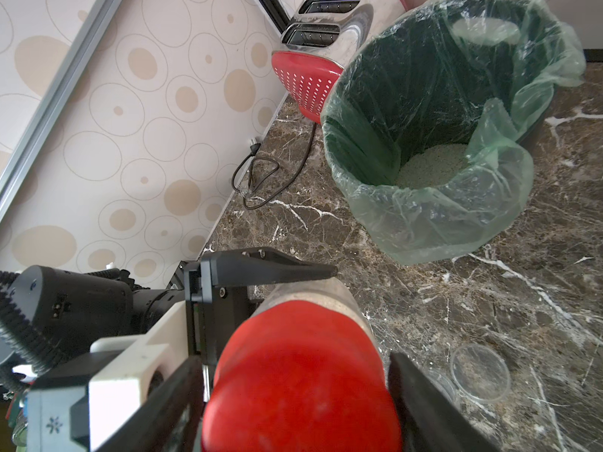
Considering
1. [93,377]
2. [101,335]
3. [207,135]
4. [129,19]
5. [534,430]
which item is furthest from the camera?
[207,135]

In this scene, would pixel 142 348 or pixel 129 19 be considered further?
pixel 129 19

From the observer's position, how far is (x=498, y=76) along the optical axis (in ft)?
0.890

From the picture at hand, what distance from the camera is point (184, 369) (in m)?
0.084

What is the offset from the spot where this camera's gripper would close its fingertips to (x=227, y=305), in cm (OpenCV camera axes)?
(-5.0, 0.2, 8.1)

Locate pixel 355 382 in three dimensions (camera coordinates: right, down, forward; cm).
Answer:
(1.5, 4.2, 7.3)

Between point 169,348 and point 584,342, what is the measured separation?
44.3 centimetres

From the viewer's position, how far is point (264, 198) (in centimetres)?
67.7

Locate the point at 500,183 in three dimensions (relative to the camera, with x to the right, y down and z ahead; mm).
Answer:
(135, -27, 176)

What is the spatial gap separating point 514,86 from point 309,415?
32.7 centimetres

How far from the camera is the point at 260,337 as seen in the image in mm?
84

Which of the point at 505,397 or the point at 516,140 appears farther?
the point at 505,397

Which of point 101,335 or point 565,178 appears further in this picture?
point 565,178

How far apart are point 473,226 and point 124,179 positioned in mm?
716

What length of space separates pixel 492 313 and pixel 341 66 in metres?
0.410

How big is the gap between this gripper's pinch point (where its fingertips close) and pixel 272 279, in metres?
0.076

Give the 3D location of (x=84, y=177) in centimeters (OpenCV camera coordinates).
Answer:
(-49.3, -10.3, 55.8)

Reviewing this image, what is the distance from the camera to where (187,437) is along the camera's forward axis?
83 mm

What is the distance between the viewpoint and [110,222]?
0.628m

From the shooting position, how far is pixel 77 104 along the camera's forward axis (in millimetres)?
506

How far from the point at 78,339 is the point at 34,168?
554mm

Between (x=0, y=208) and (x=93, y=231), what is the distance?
6.37 inches

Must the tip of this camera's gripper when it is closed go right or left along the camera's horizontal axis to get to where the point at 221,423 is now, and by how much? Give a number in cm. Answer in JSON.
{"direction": "left", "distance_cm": 2.0}

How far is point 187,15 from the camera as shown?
1.891 feet

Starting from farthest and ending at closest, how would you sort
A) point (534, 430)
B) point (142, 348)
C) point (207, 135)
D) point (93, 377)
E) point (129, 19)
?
point (207, 135) > point (129, 19) > point (534, 430) > point (142, 348) > point (93, 377)

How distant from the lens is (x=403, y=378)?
0.082m

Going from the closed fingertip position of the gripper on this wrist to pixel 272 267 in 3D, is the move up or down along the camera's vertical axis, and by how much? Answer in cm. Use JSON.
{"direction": "up", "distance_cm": 2.4}
